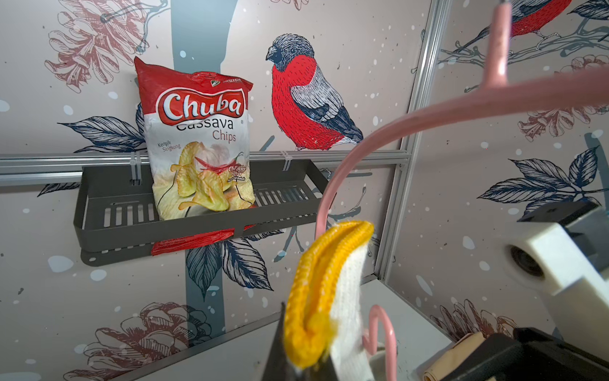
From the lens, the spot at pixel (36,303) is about 0.410 m away.
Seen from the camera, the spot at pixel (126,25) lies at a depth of 0.359 m.
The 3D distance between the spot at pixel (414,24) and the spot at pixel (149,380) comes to 1.013 m.
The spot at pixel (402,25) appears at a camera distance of 0.649 m.
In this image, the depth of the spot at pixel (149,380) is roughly 0.493 m.
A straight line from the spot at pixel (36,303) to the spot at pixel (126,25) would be 0.465 m long.
